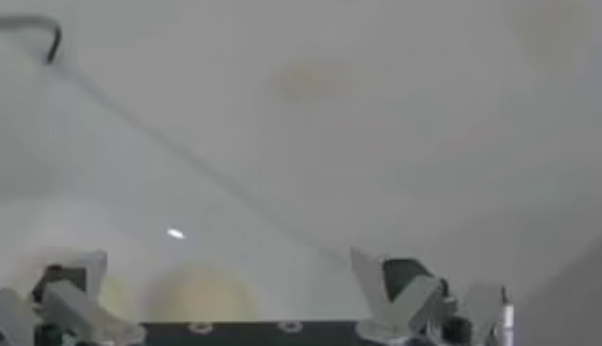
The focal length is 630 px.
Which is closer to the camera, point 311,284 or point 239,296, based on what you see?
point 239,296

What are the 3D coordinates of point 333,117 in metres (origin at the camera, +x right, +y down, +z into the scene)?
(0.031, -0.057, 0.640)

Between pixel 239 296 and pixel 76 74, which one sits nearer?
pixel 239 296

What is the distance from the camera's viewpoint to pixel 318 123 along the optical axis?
64.5 centimetres

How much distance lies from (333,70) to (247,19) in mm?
101

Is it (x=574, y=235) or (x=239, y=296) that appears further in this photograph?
(x=574, y=235)

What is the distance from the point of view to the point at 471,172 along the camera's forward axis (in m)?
0.634

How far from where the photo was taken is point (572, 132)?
0.608 m

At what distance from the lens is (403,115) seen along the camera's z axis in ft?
2.058

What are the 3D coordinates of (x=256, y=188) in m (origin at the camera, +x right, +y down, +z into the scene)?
(-0.050, 0.017, 0.682)

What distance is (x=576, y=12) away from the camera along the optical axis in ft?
1.893

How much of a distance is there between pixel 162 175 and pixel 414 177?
0.825ft

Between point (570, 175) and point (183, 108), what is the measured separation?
0.382 metres

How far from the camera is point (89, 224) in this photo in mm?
466

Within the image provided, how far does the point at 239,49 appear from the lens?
634 millimetres

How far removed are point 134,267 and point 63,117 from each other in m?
0.210

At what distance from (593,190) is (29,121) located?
524mm

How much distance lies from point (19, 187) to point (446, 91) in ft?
1.298

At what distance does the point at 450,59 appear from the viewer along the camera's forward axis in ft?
1.984

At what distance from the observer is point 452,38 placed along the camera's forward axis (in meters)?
0.599

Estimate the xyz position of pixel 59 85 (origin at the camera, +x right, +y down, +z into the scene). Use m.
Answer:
(-0.262, -0.094, 0.641)
